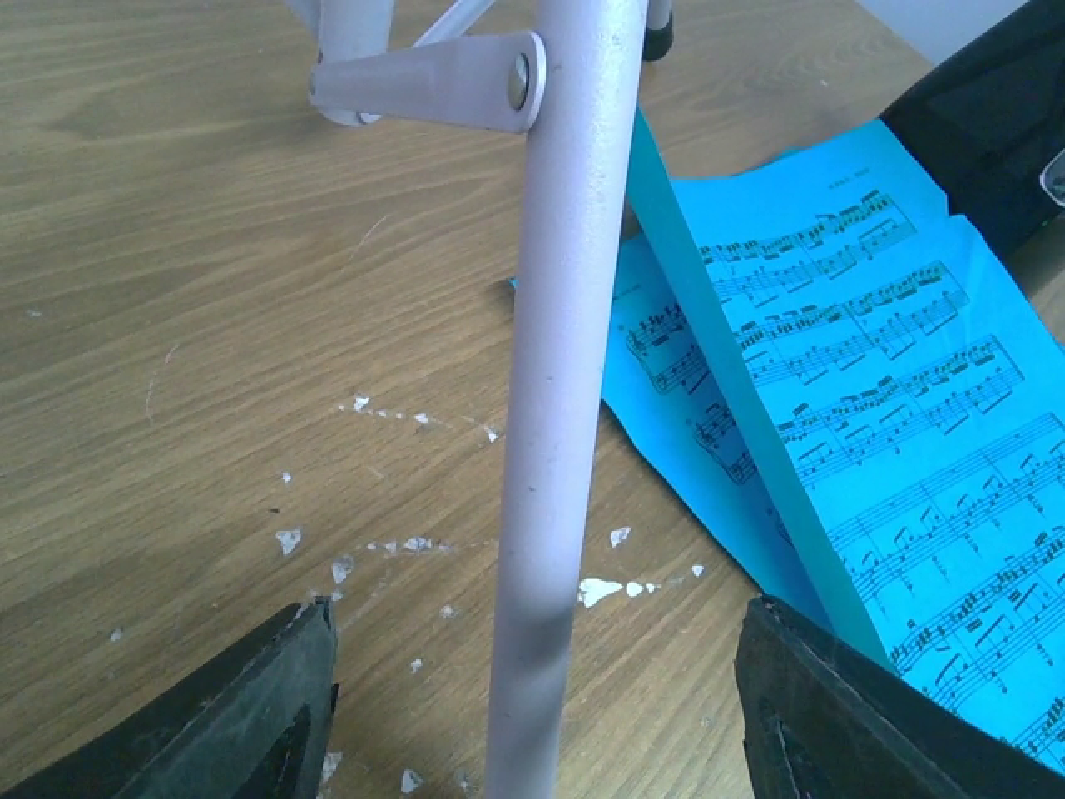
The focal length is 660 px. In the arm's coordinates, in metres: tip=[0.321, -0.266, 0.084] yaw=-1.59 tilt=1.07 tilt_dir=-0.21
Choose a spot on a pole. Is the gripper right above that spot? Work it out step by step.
Pole: pixel (578, 140)
Spot straight below the gripper: (535, 640)
Error right in the image ≈ -0.013 m (as if seen from straight overhead; perspective puts the point's pixel right of the landing spot)
Error up in the image ≈ 0.041 m
Image right, in the arm's axes = (cos(yaw), sin(yaw)) = (cos(-1.59), sin(-1.59)) = (-0.019, -1.000)
Image up, in the arm's axes = (-sin(yaw), cos(yaw)) = (1.000, -0.019)
Move = error right · image right + error up · image up = -0.013 · (-0.019, -1.000) + 0.041 · (1.000, -0.019) = (0.041, 0.012) m
New position = tip + move = (0.321, -0.266) + (0.041, 0.012) = (0.362, -0.254) m
Distance to move = √(0.041² + 0.012²) = 0.043 m
Lined up (within 0.02 m)? 0.043 ≥ 0.02, so no
